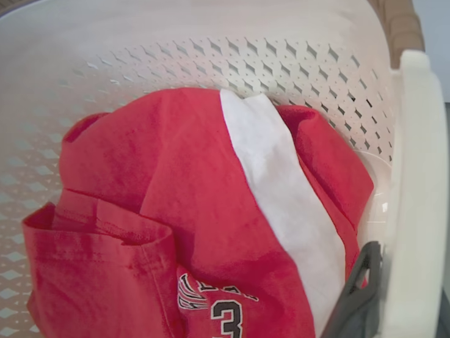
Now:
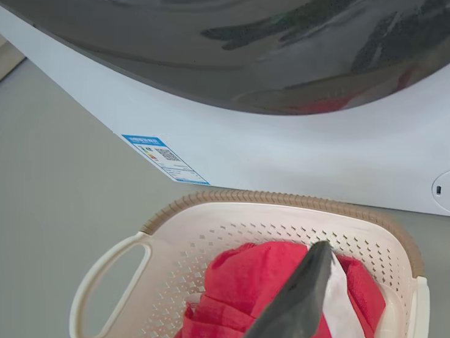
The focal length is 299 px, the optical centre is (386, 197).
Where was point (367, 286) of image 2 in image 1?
[337, 155]
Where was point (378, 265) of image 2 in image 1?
[352, 113]
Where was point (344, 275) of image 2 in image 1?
[288, 135]
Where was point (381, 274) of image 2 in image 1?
[361, 132]
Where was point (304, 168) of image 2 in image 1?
out of view
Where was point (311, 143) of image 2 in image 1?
out of view
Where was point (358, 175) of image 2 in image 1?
out of view
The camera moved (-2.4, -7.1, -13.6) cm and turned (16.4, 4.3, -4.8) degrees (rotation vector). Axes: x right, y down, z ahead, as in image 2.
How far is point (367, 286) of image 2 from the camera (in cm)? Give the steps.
Same point in image 1: (337, 155)
Lens distortion: small
With the camera's turn undone = (337, 155) rotated by (-16.4, -4.3, 4.8) degrees = (314, 236)
Parallax in x = 314 - 367 = -53 px
Pixels from centre = 314 - 386 = -72 px
Depth = (focal length × move right - pixels from centre × move ahead) / parallax = (299 × (-2.4) - (-72) × (-13.6)) / (-53) = (-717.6 - 979.2) / (-53) = -1696.8 / (-53) = 32.0 cm
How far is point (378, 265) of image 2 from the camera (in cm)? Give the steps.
Same point in image 1: (352, 113)
Lens distortion: small
With the camera's turn undone = (352, 113) rotated by (-16.4, -4.3, 4.8) degrees = (334, 197)
Parallax in y = 197 - 265 = -68 px
Pixels from centre = 197 - 197 = 0 px
Depth = (focal length × move down - pixels from centre × move ahead) / parallax = (299 × (-7.1) - 0 × (-13.6)) / (-68) = (-2122.9 - 0) / (-68) = -2122.9 / (-68) = 31.2 cm
